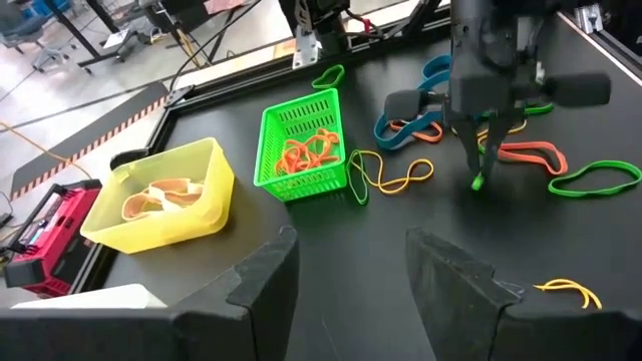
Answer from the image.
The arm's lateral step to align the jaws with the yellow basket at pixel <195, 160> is 204 mm left.
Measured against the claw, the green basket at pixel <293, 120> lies left.
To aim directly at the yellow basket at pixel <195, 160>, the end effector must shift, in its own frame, down.
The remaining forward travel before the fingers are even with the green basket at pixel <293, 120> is 392 mm.
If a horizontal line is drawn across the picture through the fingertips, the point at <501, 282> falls below it.
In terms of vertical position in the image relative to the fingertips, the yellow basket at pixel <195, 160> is further up.
